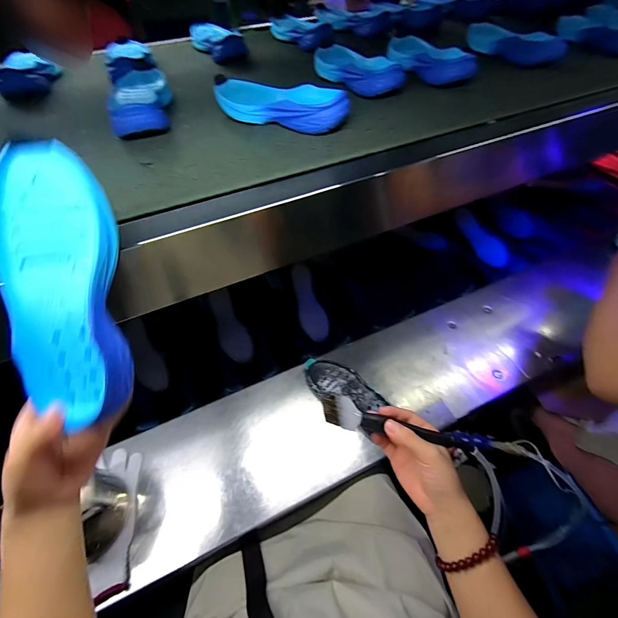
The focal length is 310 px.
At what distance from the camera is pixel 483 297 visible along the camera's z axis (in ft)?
2.644

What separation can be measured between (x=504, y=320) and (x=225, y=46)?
91.1cm

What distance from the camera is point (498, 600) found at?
28.2 cm

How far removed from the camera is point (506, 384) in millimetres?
656

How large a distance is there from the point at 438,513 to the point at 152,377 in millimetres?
653

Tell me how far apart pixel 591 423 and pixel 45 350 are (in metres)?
0.929

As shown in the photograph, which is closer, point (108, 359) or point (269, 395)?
point (108, 359)

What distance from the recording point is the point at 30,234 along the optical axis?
26.1 cm

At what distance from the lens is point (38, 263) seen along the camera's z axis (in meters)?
0.267

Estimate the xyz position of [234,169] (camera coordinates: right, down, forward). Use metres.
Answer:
(-0.095, -0.178, 0.392)

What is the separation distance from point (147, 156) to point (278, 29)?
638 mm

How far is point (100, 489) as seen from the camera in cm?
52.1

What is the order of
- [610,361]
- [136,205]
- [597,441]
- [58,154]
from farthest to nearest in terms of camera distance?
[597,441], [610,361], [136,205], [58,154]

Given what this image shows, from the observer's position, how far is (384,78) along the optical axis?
19.91 inches

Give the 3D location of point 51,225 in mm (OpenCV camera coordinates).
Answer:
(-217, -71, 259)

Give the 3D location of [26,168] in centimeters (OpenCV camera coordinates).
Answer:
(-22.6, -11.2, 24.5)

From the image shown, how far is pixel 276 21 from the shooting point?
0.800 meters

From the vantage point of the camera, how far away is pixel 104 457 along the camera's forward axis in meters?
0.553

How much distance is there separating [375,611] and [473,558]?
0.184 meters

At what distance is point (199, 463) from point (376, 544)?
1.093 ft

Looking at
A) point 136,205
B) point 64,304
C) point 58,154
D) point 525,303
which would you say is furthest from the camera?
point 525,303

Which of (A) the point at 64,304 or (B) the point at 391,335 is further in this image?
(B) the point at 391,335

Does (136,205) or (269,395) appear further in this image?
(269,395)
